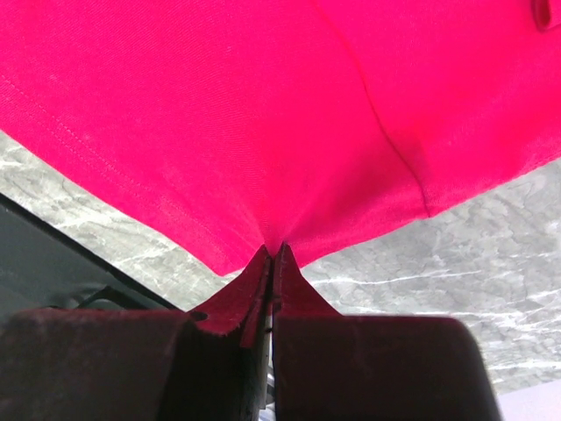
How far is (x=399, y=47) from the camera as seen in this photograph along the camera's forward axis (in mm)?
143

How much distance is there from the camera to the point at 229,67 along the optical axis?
0.493 feet

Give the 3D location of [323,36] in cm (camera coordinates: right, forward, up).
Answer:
(1.5, 14.2, 7.1)

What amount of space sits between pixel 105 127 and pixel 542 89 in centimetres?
20.4

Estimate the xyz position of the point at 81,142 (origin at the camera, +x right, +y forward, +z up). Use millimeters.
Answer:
(-105, 174, 34)

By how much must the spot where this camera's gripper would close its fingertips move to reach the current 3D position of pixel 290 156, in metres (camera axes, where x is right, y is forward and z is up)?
(0.007, 0.028, 0.045)

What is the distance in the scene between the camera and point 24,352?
0.032 metres

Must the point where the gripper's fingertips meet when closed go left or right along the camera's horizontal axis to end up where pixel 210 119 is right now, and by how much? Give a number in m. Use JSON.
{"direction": "left", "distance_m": 0.032}

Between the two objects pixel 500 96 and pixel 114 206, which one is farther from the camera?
pixel 114 206

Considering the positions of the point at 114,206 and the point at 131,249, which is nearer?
the point at 114,206

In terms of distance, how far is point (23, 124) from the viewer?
165 mm

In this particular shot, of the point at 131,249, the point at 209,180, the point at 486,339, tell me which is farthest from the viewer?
the point at 486,339

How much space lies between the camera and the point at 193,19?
13.7cm

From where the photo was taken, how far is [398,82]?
15.4 cm

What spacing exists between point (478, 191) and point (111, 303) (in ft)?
0.801

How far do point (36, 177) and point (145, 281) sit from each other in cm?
9.3

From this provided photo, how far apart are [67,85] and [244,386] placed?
15.8cm

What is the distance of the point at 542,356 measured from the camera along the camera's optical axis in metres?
0.306

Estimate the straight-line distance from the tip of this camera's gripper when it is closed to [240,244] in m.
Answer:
0.067

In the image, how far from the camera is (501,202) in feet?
0.645

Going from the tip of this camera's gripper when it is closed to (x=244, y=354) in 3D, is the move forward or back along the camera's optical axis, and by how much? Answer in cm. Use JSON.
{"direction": "back", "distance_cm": 9.4}

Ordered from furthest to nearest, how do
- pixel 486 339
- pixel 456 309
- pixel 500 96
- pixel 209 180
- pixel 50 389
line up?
pixel 486 339 > pixel 456 309 > pixel 209 180 > pixel 500 96 > pixel 50 389

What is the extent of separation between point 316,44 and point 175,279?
0.568ft

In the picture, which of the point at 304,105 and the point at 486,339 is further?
the point at 486,339

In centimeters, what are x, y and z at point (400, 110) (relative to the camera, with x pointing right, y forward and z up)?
(5.3, 16.2, 4.6)

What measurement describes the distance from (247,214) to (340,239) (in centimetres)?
5.6

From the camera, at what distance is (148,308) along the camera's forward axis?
0.254m
